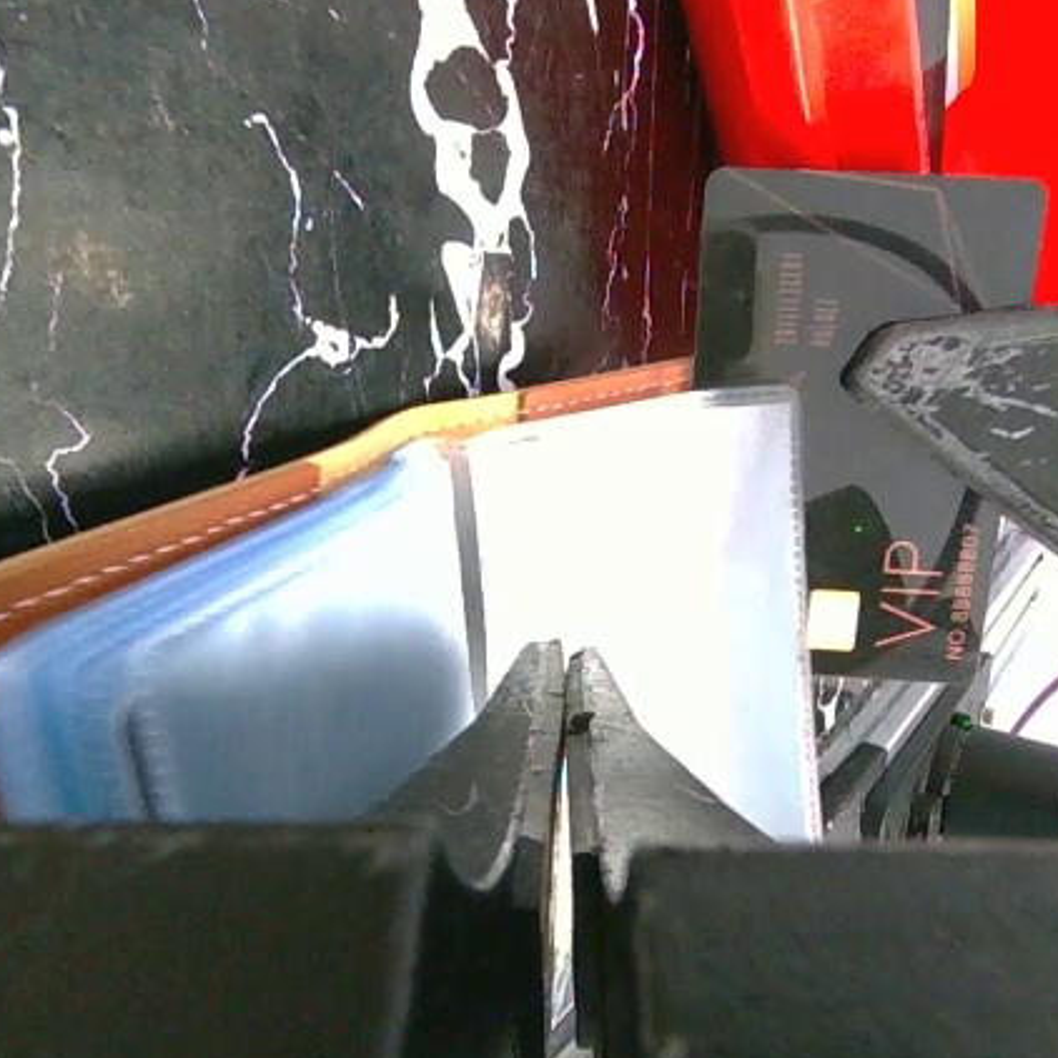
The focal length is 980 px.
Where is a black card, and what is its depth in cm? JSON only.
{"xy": [816, 256], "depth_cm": 15.8}
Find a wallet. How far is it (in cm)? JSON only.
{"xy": [287, 670], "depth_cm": 10.3}
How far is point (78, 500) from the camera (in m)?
0.10
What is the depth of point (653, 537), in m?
0.15
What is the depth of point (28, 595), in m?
0.09
